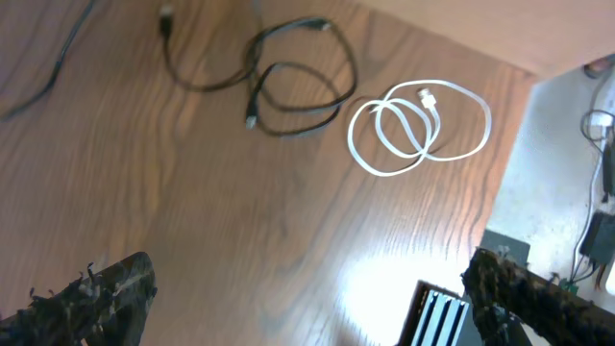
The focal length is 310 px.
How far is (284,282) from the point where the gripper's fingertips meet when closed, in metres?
0.358

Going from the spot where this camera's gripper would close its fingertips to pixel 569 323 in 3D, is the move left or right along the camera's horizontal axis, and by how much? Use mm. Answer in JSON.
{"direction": "right", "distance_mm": 52}

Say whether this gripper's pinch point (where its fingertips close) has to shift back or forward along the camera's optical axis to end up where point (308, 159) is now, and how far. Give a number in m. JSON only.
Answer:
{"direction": "forward", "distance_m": 0.345}

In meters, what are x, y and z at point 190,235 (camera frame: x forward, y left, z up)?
(0.427, 0.156, -0.088)

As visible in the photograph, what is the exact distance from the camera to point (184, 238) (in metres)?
0.426

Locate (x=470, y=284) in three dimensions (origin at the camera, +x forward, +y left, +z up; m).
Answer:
(0.094, -0.050, -0.034)

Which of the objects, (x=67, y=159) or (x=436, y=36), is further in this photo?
(x=436, y=36)

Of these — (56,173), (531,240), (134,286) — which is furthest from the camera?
(531,240)

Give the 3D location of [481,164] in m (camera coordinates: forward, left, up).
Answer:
(0.453, -0.259, 0.010)

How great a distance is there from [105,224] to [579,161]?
1.759 m

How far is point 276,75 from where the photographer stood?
44.2 cm

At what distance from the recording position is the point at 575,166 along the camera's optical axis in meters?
1.357

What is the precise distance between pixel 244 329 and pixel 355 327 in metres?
0.153

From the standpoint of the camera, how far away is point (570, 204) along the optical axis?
134.6cm

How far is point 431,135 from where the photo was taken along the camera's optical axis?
45.0cm

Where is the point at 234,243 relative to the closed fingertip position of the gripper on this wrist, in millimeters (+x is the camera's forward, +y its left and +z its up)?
(335, 96, -64)

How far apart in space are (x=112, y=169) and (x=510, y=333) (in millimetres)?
469

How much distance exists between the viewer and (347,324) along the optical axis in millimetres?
434

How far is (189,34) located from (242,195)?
0.240 meters

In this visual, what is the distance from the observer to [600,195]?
1353mm

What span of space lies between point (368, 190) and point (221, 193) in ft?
0.675

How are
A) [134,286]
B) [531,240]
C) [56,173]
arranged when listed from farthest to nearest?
[531,240]
[56,173]
[134,286]

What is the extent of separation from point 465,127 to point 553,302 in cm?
43.9

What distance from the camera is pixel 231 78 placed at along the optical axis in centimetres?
43.8

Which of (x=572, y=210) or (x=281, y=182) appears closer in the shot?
(x=281, y=182)

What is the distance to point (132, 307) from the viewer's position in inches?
3.24
